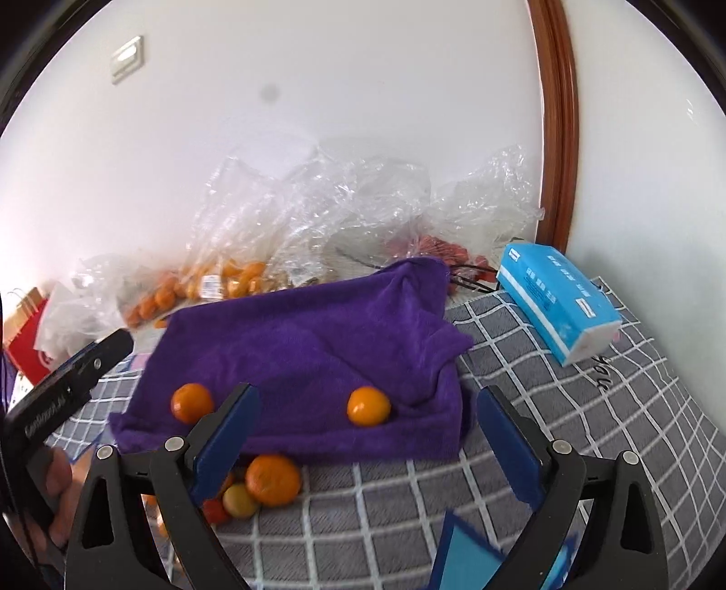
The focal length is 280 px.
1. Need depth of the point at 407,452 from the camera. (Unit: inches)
7.5 in
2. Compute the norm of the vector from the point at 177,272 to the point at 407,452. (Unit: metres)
0.489 m
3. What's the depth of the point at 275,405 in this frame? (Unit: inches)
9.7 in
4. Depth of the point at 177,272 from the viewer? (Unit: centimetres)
43.4 cm
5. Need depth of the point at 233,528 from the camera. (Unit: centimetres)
15.1 cm
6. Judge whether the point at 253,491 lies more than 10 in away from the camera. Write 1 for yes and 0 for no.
0
